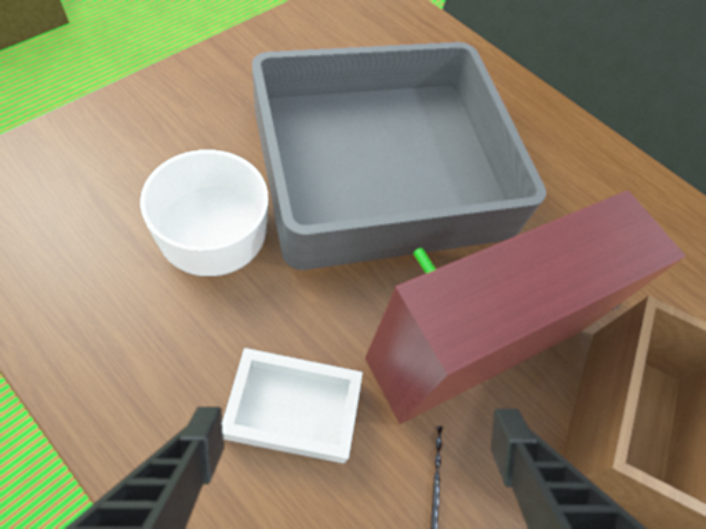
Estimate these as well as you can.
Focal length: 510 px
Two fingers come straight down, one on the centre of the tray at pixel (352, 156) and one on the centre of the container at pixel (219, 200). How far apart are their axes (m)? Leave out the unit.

0.167

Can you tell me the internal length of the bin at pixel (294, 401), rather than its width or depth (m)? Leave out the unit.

0.070

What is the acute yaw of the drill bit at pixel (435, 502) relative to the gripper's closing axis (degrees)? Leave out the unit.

82

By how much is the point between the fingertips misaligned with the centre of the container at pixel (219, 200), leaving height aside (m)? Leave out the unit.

0.221

